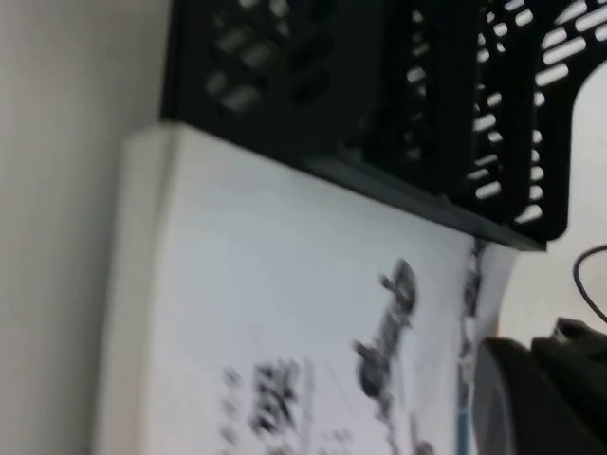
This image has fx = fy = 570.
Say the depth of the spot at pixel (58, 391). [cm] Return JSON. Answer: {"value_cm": 23.9}
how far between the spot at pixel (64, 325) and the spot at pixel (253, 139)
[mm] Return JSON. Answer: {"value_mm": 112}
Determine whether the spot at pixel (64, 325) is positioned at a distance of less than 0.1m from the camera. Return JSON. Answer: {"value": false}
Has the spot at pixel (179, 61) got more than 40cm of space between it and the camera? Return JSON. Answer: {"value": false}
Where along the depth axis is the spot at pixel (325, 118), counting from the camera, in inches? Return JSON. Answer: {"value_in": 8.3}
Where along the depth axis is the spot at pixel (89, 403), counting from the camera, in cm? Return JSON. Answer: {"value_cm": 25.0}
